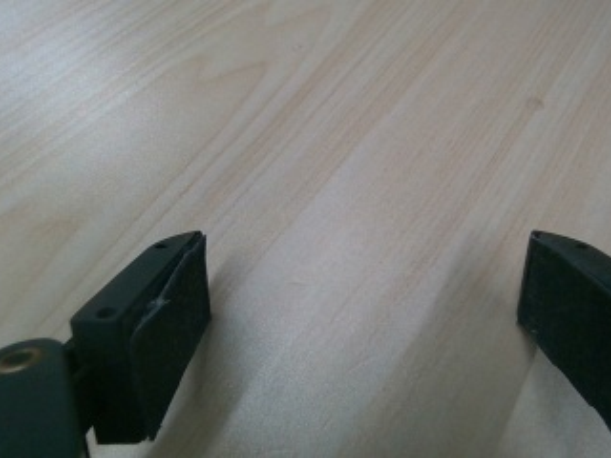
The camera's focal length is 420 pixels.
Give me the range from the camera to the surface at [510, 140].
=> 130 mm
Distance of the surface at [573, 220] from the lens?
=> 116 mm
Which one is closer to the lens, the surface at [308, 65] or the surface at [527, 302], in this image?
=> the surface at [527, 302]
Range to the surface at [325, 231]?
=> 117 mm
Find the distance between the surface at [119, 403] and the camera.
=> 65 mm
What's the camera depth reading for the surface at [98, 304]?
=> 66 mm
